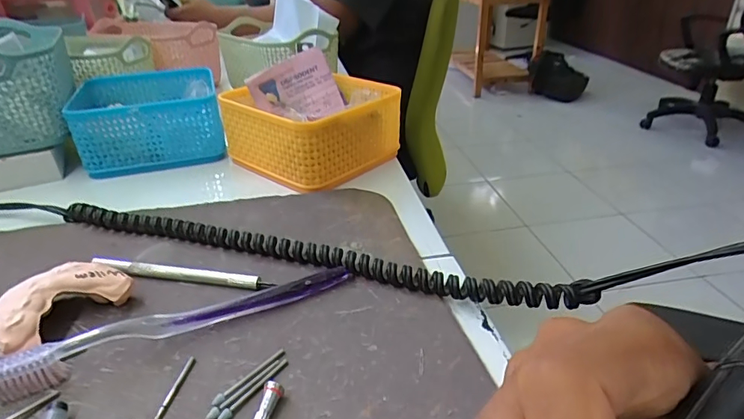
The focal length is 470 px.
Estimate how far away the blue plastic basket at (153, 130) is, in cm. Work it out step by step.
Edges: (69, 131), (219, 108)
Actual size ≈ 15.5 cm
Size in pixels = √((219 − 69)² + (131 − 108)²) = 152 px
Distance from the camera = focal length × actual size ÷ size in pixels = 470 × 15.5 ÷ 152 = 47.9 cm
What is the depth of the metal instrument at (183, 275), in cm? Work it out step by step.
Edges: (93, 262), (274, 284)
Actual size ≈ 11.4 cm
Size in pixels = √((274 − 93)² + (284 − 262)²) = 182 px
Distance from the camera = focal length × actual size ÷ size in pixels = 470 × 11.4 ÷ 182 = 29.4 cm
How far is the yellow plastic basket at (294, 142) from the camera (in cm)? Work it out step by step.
Edges: (226, 144), (399, 122)
Actual size ≈ 16.8 cm
Size in pixels = √((399 − 226)² + (144 − 122)²) = 174 px
Distance from the camera = focal length × actual size ÷ size in pixels = 470 × 16.8 ÷ 174 = 45.4 cm
